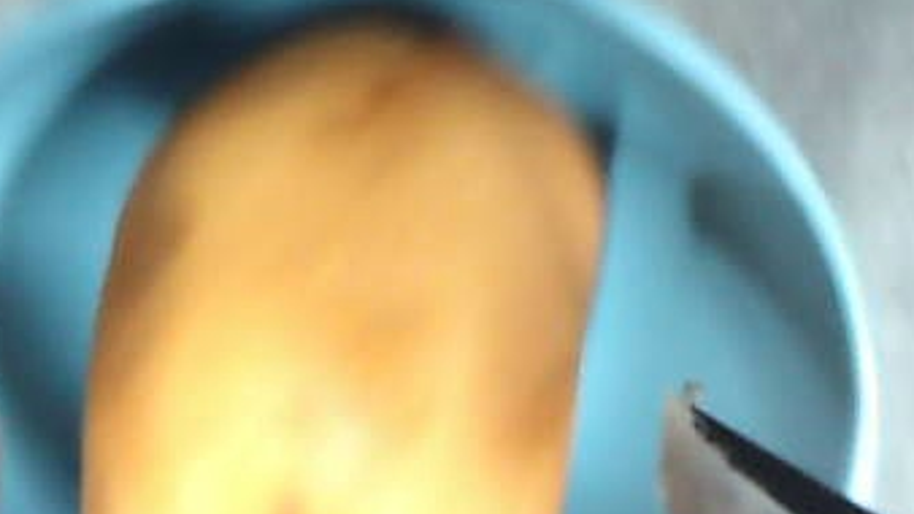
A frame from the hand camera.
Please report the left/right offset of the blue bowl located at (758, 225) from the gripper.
right by 48 millimetres

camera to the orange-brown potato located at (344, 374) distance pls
133 millimetres

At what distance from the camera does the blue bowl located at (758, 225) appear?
144 millimetres

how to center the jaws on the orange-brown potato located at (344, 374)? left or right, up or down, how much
left by 0 millimetres; up by 6 millimetres

